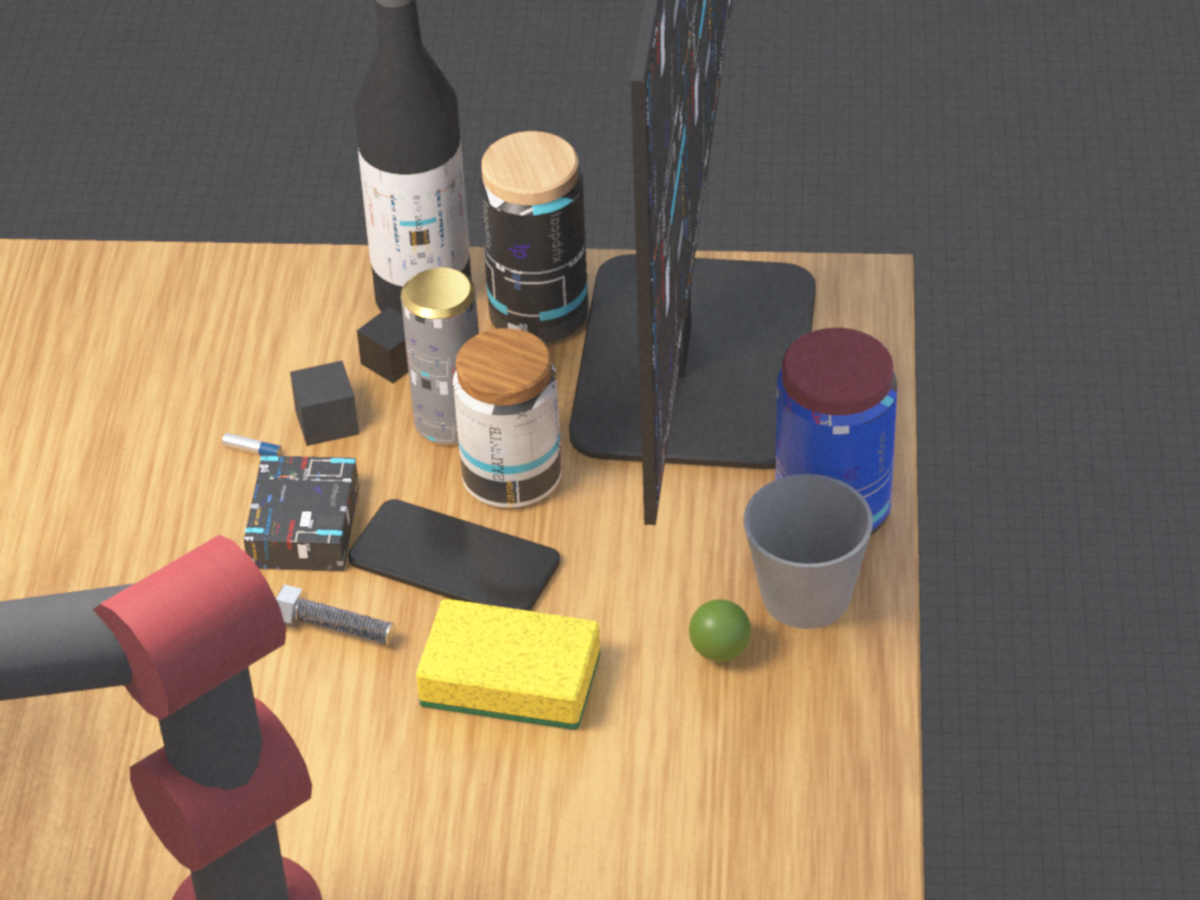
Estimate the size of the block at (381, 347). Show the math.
True size: about 4.8 cm
Edges: (378, 314), (385, 378)
Size in the image = sqrt((385 - 378)^2 + (378 - 314)^2) = 64 px
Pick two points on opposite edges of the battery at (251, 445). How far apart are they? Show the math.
True size: about 4.5 cm
Edges: (223, 439), (281, 453)
Size in the image = sqrt((281 - 223)^2 + (453 - 439)^2) = 60 px
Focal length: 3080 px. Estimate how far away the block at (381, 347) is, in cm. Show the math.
Distance = focal length * true size / size in the image = 3080 * 4.8 / 64 = 231.0 cm
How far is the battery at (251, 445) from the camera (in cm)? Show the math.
Distance = focal length * true size / size in the image = 3080 * 4.5 / 60 = 231.0 cm
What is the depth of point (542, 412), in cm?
215.7
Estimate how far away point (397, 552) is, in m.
2.177
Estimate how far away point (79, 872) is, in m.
1.995
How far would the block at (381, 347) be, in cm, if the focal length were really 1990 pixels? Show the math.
Distance = focal length * true size / size in the image = 1990 * 4.8 / 64 = 149.2 cm
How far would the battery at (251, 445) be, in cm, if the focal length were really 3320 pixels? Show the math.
Distance = focal length * true size / size in the image = 3320 * 4.5 / 60 = 249.0 cm
